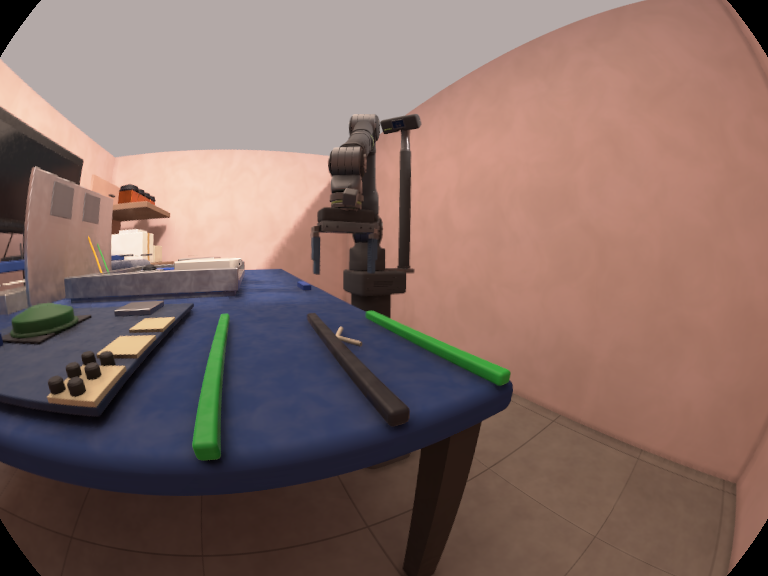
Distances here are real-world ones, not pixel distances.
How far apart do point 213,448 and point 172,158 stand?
14.954 ft

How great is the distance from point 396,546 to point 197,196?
4.39 m

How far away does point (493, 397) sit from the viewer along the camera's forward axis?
1.126ft

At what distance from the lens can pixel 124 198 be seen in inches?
74.03

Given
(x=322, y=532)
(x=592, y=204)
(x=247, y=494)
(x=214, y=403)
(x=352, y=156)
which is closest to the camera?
(x=214, y=403)

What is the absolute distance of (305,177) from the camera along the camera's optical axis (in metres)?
3.92

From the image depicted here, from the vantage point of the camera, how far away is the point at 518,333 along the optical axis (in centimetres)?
162.6

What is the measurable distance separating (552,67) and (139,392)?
2.29m

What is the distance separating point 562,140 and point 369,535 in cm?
212.4

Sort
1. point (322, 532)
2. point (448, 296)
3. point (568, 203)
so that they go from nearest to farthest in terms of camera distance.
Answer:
point (322, 532) → point (568, 203) → point (448, 296)

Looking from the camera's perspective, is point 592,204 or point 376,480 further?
point 592,204

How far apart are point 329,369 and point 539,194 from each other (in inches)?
63.58

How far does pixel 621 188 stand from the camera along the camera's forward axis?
3.074 ft

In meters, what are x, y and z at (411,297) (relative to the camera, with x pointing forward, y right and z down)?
(2.769, 0.283, 0.098)

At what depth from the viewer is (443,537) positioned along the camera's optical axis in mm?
432

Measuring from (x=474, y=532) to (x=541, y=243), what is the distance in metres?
1.53

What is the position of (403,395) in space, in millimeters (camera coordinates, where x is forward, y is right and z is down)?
(336, 26, 142)

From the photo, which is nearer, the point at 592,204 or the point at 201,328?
the point at 201,328

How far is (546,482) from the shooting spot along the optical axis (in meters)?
0.80

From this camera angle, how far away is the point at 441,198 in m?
2.26

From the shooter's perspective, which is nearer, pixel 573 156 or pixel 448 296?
pixel 573 156

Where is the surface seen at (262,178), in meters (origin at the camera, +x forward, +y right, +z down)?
(3.605, -1.854, -1.671)

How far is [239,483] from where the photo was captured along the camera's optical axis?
7.39 inches
